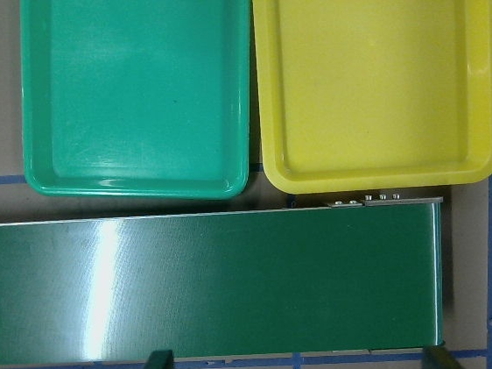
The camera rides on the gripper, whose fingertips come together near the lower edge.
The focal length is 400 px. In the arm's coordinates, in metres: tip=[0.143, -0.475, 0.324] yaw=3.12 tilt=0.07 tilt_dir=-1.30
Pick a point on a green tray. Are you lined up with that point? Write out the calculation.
Green tray: pixel (136, 85)
Spot straight below the gripper: (283, 260)
Error right in the picture ≈ -0.165 m
Error up in the picture ≈ 0.198 m
Picture right, in the arm's axes = (cos(yaw), sin(yaw)) = (cos(3.12), sin(3.12)) = (-1.000, 0.022)
Picture up, in the arm's axes = (-sin(yaw), cos(yaw)) = (-0.022, -1.000)
Move = error right × picture right + error up × picture up = -0.165 × (-1.000, 0.022) + 0.198 × (-0.022, -1.000) = (0.161, -0.202) m
Target = tip + move = (0.143, -0.475) + (0.161, -0.202) = (0.304, -0.677) m
Distance to move = √(0.161² + (-0.202)²) = 0.258 m
Lined up (within 0.02 m)? 0.258 ≥ 0.02, so no
